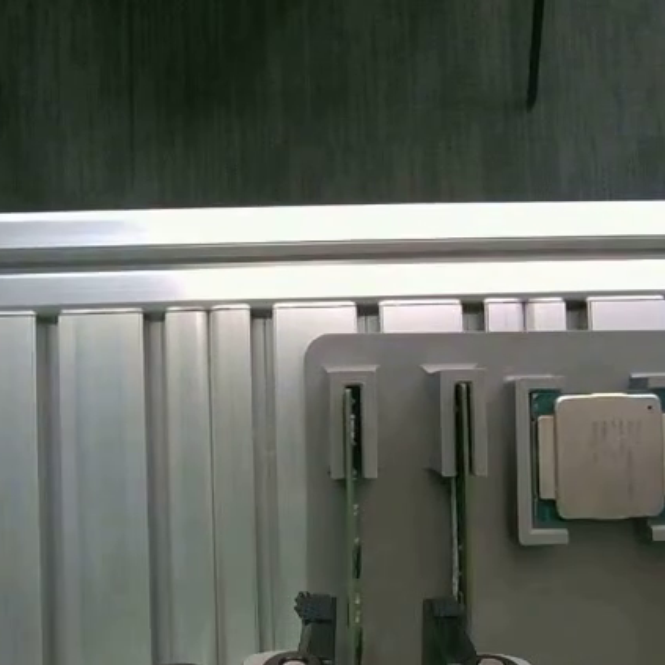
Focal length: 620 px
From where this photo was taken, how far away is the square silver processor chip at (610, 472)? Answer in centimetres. It's 21.2 centimetres away.
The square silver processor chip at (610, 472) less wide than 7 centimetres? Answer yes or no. Yes
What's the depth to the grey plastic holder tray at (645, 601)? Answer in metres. Roughly 0.225 metres from the viewpoint.
